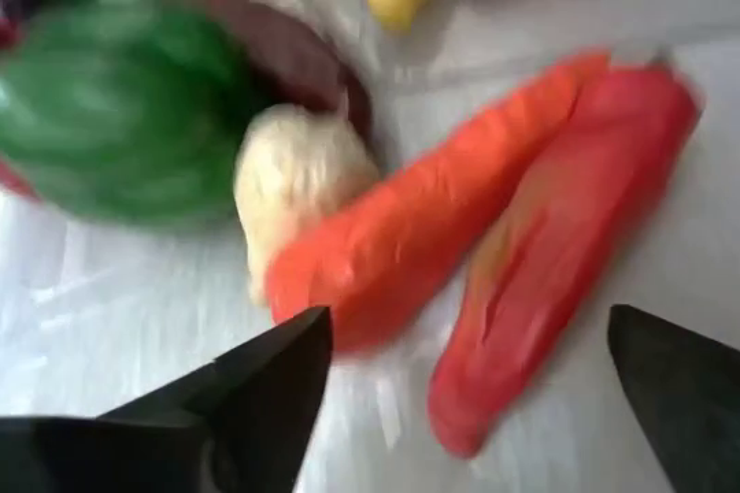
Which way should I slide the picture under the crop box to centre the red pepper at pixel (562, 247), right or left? Left
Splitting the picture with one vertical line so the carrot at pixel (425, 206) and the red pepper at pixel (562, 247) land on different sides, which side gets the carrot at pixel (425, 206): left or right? Left
